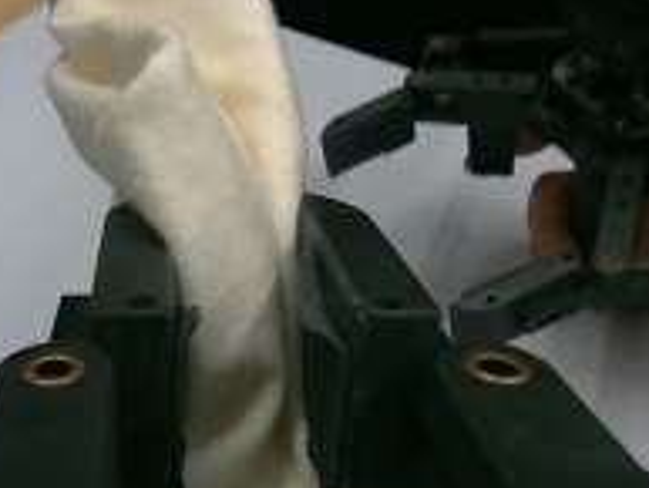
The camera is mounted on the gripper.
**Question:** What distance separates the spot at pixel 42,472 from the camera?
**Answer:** 0.055 meters

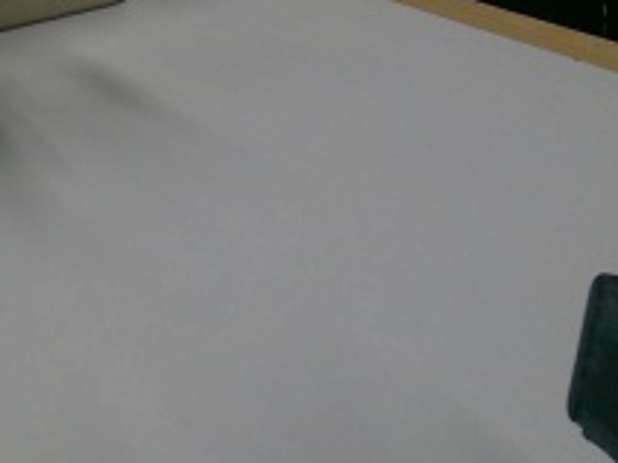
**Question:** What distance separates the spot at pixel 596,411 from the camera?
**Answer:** 0.089 meters

